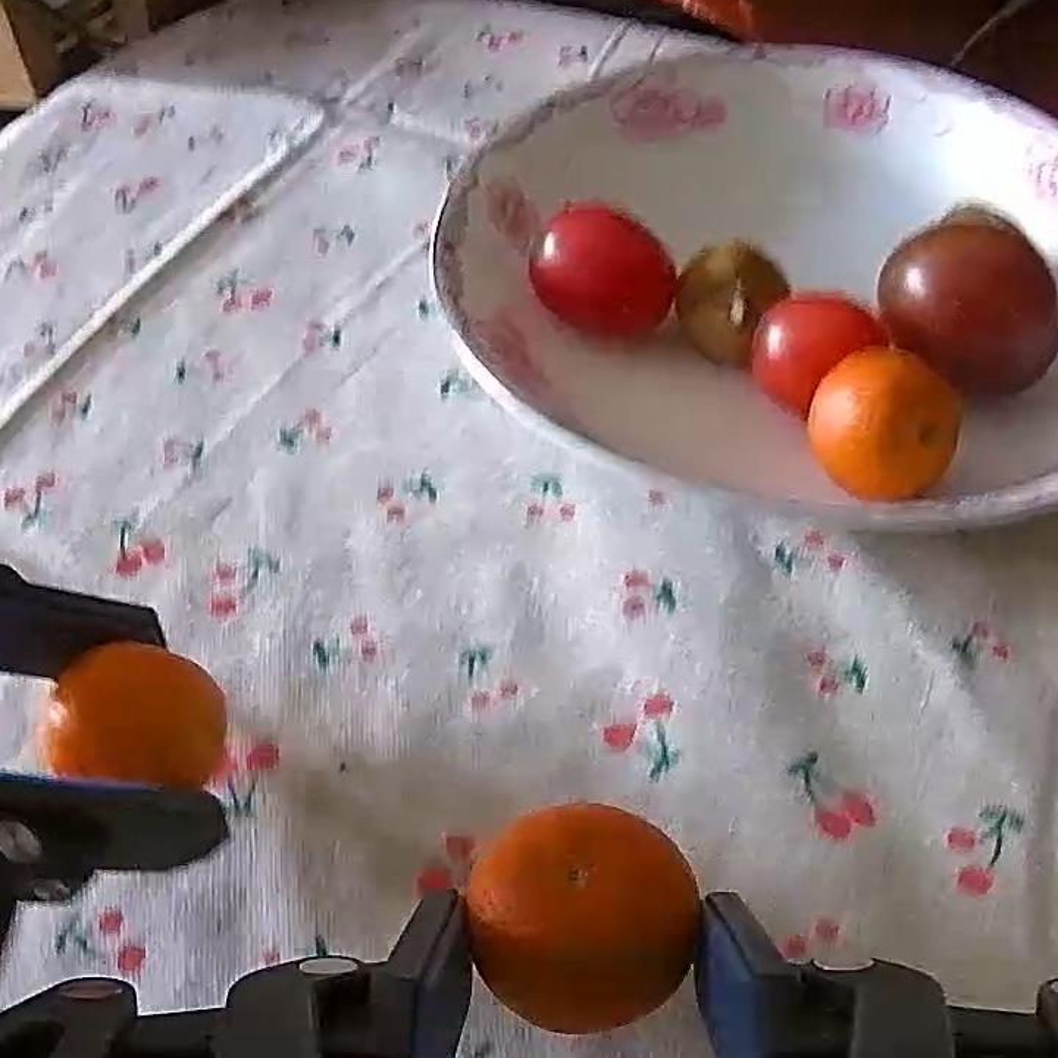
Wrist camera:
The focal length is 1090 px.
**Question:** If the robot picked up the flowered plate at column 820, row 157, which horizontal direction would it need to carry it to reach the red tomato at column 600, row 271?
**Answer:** left

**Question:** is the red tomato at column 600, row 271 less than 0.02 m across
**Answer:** nope

